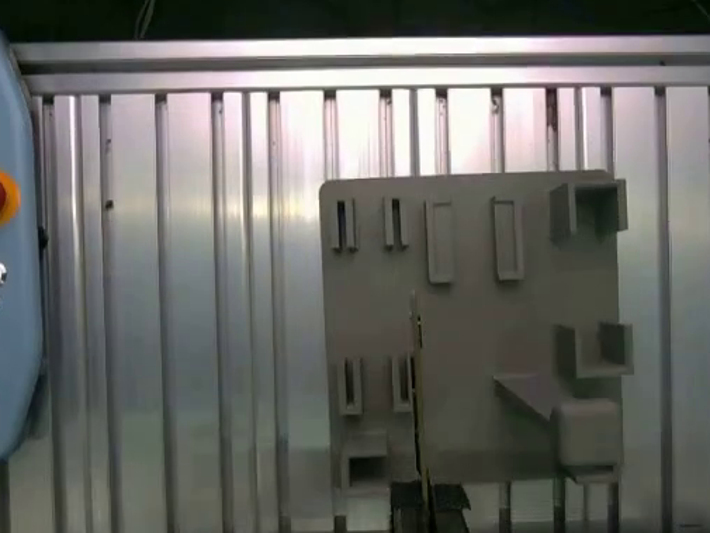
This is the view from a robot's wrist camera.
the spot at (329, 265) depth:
392 mm
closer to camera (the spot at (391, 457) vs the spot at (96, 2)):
The spot at (391, 457)
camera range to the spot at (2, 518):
399 mm
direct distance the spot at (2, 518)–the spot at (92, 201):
233 mm
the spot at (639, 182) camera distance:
392 mm
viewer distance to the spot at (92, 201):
407 mm
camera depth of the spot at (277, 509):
392 mm
